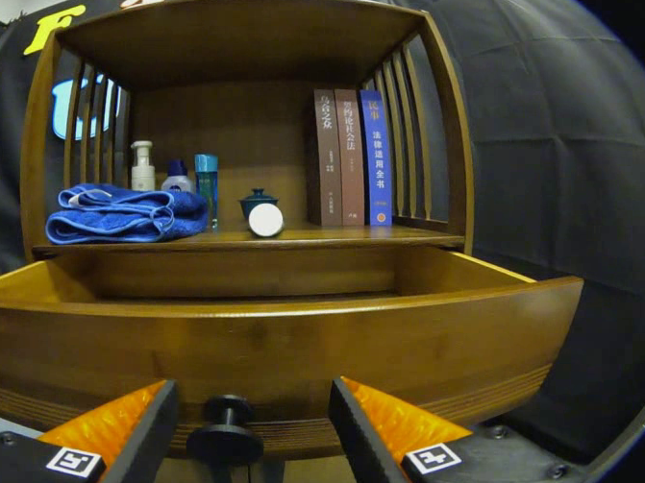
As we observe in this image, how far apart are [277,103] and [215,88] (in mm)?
141

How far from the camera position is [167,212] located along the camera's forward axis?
31.0cm

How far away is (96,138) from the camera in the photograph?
1.364ft

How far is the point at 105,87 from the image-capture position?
413 millimetres

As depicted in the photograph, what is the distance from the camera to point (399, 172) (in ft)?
1.729

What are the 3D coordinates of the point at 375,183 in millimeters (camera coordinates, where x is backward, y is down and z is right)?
(-508, -108, 89)

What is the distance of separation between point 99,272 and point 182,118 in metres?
0.423

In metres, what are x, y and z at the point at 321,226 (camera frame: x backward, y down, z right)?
(-0.503, -0.028, -0.001)

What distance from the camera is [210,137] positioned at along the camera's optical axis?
603 millimetres

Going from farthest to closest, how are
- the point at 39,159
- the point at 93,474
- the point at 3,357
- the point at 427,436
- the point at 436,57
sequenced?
1. the point at 436,57
2. the point at 39,159
3. the point at 3,357
4. the point at 427,436
5. the point at 93,474

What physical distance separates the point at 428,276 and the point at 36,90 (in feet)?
1.866

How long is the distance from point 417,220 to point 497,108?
0.665 meters

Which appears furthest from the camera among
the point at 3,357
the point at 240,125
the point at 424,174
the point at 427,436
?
the point at 240,125

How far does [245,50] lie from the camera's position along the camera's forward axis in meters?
0.451

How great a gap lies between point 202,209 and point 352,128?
0.940 ft

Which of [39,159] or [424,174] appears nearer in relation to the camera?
[39,159]

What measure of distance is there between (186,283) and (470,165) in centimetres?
40.1

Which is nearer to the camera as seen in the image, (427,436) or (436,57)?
(427,436)

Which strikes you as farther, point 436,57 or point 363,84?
point 363,84

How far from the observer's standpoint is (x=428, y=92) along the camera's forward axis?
0.958 meters

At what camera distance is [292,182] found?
0.649 m

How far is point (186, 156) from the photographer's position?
1.962ft

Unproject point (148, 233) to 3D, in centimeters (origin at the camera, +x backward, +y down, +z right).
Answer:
(-30.2, -1.2, -18.5)
